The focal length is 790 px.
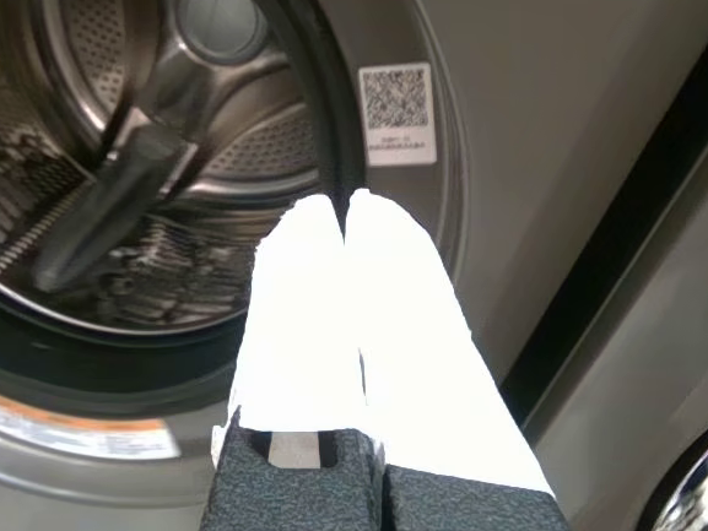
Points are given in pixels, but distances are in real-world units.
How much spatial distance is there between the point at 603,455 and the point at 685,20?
26.6 cm

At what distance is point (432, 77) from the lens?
0.43m

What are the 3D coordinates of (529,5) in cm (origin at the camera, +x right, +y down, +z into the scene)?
(7.9, -12.0, 37.1)

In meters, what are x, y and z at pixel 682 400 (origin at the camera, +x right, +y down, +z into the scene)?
(0.182, 0.075, 0.467)

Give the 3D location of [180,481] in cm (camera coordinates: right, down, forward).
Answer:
(-14.1, 17.3, 63.1)

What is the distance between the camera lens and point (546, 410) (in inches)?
20.58

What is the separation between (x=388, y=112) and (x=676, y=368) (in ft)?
0.70

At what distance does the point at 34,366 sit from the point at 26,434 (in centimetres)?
5.7

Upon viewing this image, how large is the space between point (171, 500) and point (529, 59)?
44.3 centimetres

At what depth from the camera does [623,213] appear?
0.47 meters

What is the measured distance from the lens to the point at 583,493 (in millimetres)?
532

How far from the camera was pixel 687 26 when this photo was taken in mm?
380

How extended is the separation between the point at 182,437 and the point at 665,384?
0.36m

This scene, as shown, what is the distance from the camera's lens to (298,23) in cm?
43.4

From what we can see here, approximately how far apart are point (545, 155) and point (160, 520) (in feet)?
1.44

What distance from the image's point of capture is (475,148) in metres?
0.42

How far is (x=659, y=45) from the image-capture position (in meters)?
0.38

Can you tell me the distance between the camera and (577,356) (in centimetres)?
49.8
